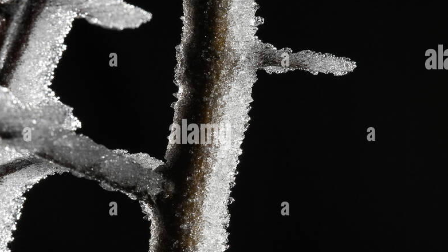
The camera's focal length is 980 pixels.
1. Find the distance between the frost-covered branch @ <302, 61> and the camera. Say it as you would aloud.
One hundred twenty-two millimetres.
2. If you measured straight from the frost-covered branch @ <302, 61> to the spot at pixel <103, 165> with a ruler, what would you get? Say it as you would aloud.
Twenty-eight millimetres.
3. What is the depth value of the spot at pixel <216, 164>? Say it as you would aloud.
One hundred twenty-three millimetres.
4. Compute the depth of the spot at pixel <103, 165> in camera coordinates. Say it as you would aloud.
One hundred fifteen millimetres.
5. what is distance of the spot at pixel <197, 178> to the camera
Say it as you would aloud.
One hundred twenty-two millimetres.
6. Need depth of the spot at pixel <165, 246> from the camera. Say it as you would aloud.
One hundred twenty-five millimetres.
